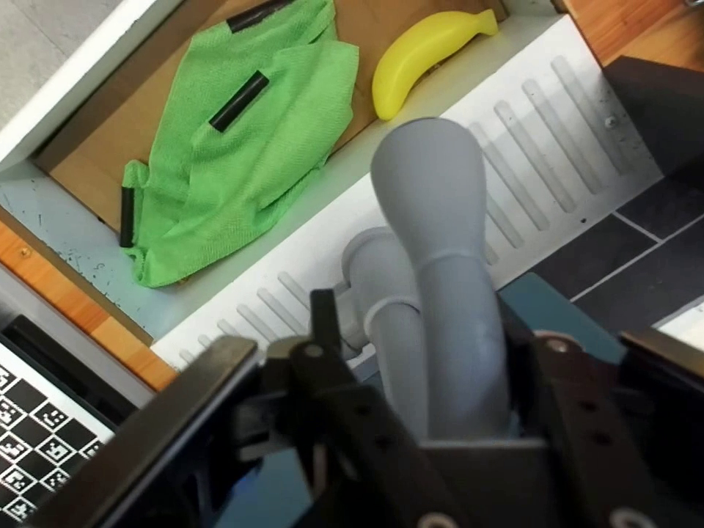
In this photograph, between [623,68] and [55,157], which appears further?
[55,157]

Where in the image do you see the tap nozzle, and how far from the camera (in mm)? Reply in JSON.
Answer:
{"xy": [455, 287], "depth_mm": 150}

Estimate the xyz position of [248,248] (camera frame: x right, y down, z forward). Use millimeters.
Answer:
(-74, -11, 379)

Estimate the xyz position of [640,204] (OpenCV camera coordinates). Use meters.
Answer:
(0.170, -0.035, 0.332)

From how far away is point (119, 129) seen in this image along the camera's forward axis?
15.14 inches

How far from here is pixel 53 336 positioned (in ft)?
1.111

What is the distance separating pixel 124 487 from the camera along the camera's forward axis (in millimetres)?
81

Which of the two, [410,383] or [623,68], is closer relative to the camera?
[410,383]

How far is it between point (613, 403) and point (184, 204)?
1.162 ft

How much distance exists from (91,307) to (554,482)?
1.092ft

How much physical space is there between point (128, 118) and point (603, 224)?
0.329 meters

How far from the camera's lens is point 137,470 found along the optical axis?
0.279 feet

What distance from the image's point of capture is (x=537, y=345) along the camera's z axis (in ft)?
0.431

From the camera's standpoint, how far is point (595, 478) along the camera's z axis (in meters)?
0.079

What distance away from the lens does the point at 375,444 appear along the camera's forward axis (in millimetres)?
86

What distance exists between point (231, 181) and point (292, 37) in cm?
10.7

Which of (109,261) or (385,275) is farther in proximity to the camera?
(109,261)

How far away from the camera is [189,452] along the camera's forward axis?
0.325 feet

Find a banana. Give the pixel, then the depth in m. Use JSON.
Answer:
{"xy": [415, 61], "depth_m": 0.374}
